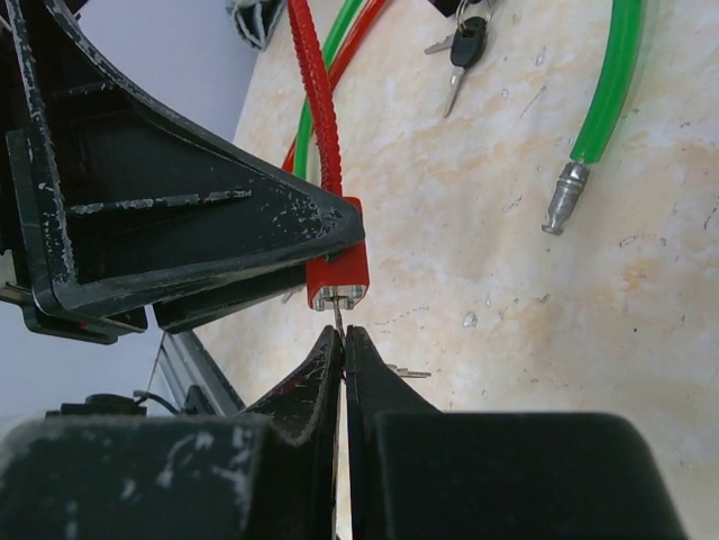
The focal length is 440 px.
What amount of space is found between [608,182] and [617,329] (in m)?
0.06

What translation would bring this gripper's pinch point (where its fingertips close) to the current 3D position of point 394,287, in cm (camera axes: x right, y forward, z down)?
(2.7, 14.1, -1.1)

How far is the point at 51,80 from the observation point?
121 mm

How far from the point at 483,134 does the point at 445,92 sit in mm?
54

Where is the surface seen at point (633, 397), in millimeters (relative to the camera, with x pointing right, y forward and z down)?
(105, 167, 47)

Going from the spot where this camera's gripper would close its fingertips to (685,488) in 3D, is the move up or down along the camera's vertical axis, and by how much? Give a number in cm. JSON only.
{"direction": "down", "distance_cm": 5.3}

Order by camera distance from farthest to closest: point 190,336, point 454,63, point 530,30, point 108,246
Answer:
point 190,336 → point 454,63 → point 530,30 → point 108,246

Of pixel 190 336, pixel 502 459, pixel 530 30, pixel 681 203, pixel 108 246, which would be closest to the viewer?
pixel 502 459

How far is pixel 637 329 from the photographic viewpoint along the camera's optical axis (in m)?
0.17

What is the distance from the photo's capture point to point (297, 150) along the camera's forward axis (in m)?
0.41

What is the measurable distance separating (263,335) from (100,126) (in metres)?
0.32

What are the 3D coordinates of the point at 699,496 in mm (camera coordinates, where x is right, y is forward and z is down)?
(114, 146, 74)

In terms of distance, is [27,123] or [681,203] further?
[681,203]

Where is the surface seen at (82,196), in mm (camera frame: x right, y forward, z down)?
(-75, 119, -21)

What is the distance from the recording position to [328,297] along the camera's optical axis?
0.14 meters

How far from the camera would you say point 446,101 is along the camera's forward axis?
0.29 metres

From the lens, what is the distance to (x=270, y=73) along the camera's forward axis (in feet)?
1.89

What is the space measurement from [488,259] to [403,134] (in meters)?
0.13

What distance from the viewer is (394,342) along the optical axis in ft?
0.92

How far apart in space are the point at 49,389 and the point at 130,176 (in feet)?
2.27

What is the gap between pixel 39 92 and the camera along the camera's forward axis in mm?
115

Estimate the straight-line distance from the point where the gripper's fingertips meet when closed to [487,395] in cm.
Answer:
10.5

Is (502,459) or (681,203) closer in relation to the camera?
(502,459)

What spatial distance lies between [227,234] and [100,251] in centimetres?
3.4

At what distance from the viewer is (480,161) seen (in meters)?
0.25

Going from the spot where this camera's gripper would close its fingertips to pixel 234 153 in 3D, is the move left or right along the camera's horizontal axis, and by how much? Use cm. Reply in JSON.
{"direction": "left", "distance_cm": 3.4}

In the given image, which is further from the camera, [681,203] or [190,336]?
[190,336]
